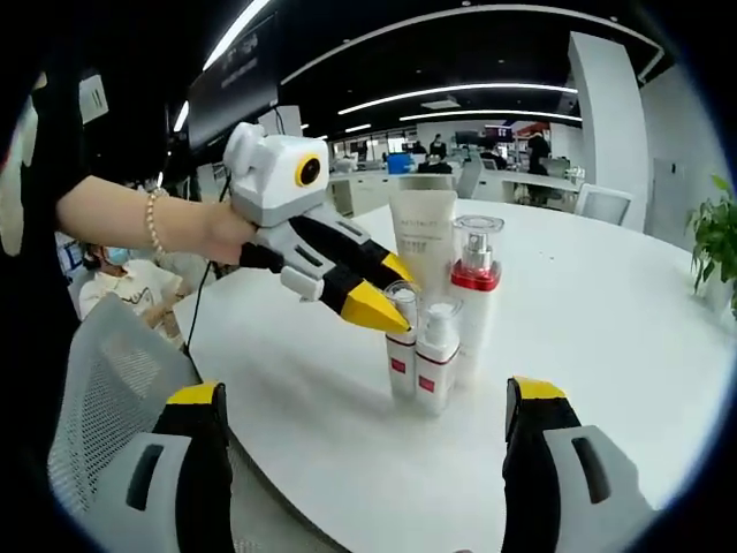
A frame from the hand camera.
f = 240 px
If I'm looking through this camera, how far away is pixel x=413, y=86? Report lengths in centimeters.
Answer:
378.5
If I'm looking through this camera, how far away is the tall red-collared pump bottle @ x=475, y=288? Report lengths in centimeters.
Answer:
17.1
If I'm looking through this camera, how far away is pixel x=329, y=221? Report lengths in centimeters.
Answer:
21.4
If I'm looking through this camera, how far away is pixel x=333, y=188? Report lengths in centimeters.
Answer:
385.0
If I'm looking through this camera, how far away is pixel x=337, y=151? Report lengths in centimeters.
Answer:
521.1
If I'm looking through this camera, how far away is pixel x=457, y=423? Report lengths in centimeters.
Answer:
18.7
